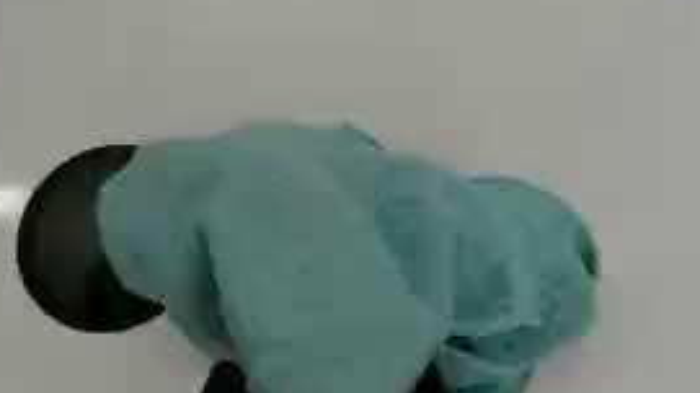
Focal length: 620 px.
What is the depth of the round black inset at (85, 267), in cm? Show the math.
Actual size ≈ 8.2 cm
Edge pixels: (68, 158), (96, 332)
Size in the image = √((96 − 68)² + (332 − 158)²) = 176 px
Depth = focal length × actual size / size in the image = 620 × 8.2 / 176 = 28.9 cm
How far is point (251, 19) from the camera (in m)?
0.31
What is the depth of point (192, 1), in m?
0.31
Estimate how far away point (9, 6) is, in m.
0.32
